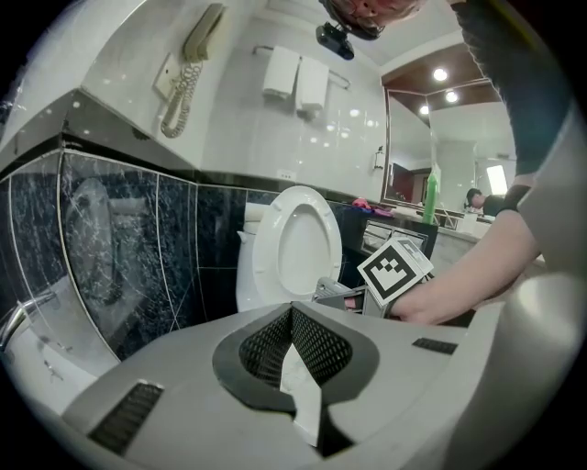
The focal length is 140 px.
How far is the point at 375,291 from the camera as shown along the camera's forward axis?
152mm

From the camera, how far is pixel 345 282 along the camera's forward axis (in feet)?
3.250

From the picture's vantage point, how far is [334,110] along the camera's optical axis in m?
0.645

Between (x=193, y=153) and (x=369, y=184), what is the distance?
1.008 metres

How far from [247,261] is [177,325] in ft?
1.093

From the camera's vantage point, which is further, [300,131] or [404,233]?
[300,131]

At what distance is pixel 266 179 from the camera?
2.063ft

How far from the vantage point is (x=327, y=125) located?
0.657 metres

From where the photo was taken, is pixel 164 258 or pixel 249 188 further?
pixel 249 188

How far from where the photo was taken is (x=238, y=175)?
0.583 meters

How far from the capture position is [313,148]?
0.666 meters

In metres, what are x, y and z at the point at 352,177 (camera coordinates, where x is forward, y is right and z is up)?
(0.794, 0.396, 0.339)

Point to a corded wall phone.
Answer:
(188, 69)

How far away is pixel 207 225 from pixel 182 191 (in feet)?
0.762

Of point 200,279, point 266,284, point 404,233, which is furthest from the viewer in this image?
point 200,279

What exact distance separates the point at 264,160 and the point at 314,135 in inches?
12.21

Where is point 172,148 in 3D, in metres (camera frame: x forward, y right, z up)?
(0.258, -0.299, 0.213)

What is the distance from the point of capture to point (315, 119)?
626 millimetres
